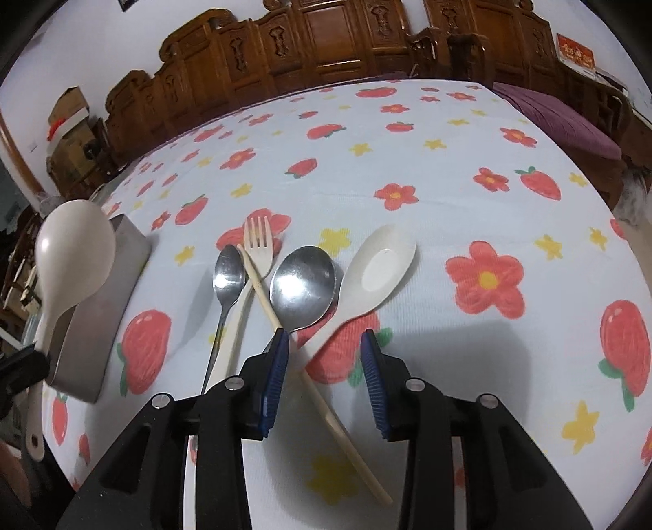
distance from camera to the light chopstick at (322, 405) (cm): 11.6
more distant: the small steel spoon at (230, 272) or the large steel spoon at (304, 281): small steel spoon
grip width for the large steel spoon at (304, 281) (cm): 4.4
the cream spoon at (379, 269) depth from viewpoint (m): 0.148
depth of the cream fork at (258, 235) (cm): 18.9
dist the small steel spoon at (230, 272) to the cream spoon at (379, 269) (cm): 10.0
